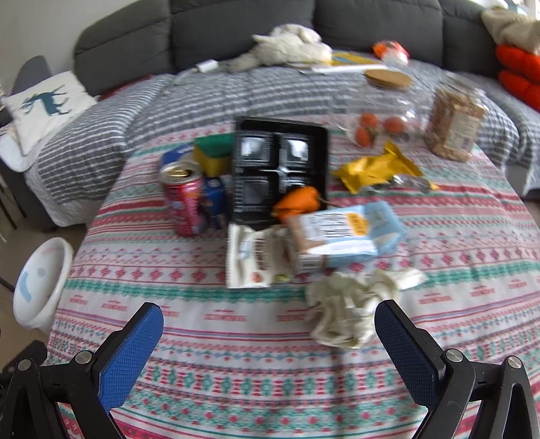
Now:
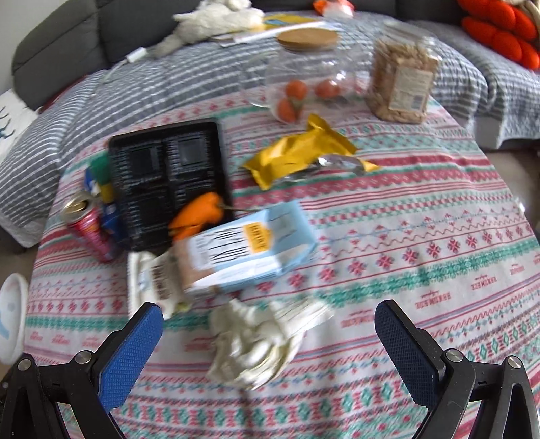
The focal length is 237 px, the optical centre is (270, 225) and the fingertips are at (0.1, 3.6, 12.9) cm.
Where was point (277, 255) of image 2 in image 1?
[373, 240]
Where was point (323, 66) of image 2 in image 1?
[398, 103]
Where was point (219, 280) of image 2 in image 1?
[330, 251]
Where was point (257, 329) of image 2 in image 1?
[367, 289]
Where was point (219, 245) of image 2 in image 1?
[328, 224]
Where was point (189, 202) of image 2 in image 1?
[293, 191]
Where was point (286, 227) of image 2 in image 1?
[379, 219]
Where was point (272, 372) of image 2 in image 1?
[374, 331]
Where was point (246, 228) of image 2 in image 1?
[348, 216]
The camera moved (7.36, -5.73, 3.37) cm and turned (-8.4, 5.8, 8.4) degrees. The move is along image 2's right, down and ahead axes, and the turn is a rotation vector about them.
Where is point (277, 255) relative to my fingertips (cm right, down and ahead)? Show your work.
In image 1: (373, 240)
Lens distortion: too large to triangulate
Depth ≈ 19.4 cm
Right of the camera = (x − centre x) × depth ÷ focal length = (277 − 270) × 19.4 ÷ 237 = 0.6 cm
Down from the camera = (y − centre y) × depth ÷ focal length = (255 − 225) × 19.4 ÷ 237 = 2.5 cm
Offset = (right, down, depth) − fingertips = (0.6, 2.5, 19.4) − (0.1, 3.6, 12.9) = (0.5, -1.1, 6.5) cm
Would closing now pinch that exact spot? no
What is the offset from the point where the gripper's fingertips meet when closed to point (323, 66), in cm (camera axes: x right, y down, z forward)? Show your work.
In image 1: (398, 103)
Lens distortion: too large to triangulate
Depth ≈ 24.1 cm
Right of the camera ≈ 6.7 cm
Down from the camera ≈ -19.8 cm
Offset = (right, down, depth) − fingertips = (6.7, -19.8, 24.1) − (0.1, 3.6, 12.9) = (6.6, -23.4, 11.2) cm
Would closing now pinch that exact spot? no
